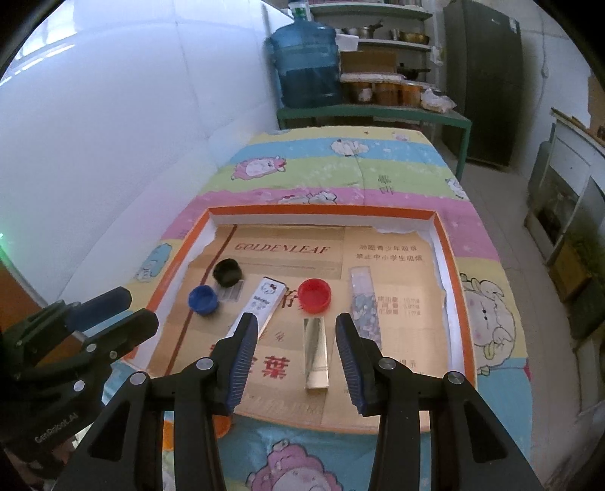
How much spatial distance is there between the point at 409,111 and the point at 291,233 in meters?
0.80

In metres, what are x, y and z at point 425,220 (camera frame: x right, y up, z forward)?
(0.151, 0.046, 0.247)

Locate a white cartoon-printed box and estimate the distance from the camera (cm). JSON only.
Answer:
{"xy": [261, 306], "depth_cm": 20.6}

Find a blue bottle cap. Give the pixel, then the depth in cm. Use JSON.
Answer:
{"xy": [203, 299], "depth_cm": 22.2}

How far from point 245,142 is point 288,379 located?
63.4cm

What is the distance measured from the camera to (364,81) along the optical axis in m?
0.71

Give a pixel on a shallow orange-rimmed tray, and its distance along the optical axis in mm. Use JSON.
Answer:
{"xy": [416, 277], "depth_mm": 218}

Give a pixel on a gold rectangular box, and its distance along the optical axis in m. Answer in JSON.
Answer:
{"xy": [316, 351], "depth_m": 0.169}

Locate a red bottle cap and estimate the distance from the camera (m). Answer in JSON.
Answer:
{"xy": [315, 295], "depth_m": 0.211}

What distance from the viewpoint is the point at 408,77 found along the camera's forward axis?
1335 millimetres

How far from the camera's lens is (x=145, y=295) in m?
0.25

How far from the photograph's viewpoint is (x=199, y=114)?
1.302 ft

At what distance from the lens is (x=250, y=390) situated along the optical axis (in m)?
0.17

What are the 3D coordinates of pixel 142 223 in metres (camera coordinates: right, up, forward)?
(-0.246, 0.056, 0.307)

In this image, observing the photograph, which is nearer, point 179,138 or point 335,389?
point 335,389

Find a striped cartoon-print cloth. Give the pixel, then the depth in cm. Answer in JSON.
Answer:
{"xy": [340, 166], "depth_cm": 40.3}

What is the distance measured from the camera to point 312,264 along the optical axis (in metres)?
0.25

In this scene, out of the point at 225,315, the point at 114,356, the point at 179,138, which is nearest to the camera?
the point at 114,356

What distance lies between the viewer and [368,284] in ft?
0.65

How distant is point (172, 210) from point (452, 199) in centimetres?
47.6

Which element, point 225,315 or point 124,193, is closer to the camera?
point 225,315

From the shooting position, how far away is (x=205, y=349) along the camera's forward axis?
0.646 feet

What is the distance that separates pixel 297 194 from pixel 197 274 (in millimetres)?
191
